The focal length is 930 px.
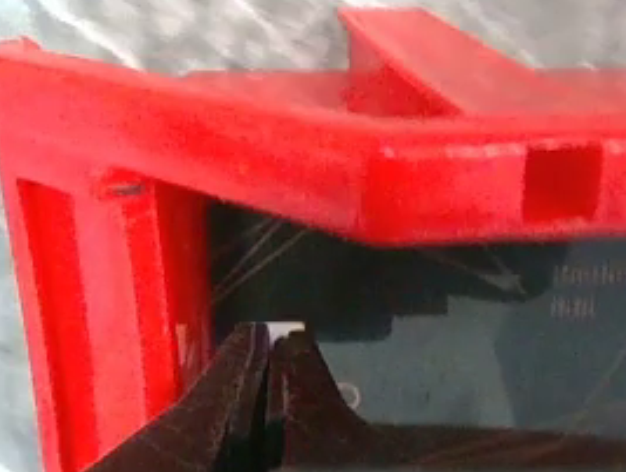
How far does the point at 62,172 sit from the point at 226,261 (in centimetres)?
5.0

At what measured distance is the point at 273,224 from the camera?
159 mm

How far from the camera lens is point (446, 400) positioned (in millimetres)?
179

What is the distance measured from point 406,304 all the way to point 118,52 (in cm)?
6.7

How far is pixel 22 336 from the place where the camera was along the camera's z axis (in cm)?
16.2

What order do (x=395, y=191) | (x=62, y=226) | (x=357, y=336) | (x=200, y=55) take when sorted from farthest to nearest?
(x=357, y=336)
(x=200, y=55)
(x=62, y=226)
(x=395, y=191)

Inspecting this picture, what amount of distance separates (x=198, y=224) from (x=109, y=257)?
3.2 cm

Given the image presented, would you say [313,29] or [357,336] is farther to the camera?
[357,336]

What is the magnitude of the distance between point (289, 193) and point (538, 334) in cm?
10.4

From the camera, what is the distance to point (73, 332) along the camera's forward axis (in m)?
0.130

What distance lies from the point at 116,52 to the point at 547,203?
88 millimetres

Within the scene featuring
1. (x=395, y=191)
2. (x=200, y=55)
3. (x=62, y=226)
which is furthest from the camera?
(x=200, y=55)

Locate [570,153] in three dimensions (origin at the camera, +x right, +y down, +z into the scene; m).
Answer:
(0.022, -0.007, 0.078)

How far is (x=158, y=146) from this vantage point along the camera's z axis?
9.9 cm

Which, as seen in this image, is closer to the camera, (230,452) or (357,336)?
(230,452)

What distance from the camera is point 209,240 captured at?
0.157m

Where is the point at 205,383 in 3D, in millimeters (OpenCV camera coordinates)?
(-13, 18, 115)

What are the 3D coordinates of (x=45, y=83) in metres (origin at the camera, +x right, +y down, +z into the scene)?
(-0.032, -0.018, 0.110)

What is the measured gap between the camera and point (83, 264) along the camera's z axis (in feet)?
0.397

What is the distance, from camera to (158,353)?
12.2cm

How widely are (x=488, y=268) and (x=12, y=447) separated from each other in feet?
0.308

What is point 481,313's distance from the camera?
6.78 inches
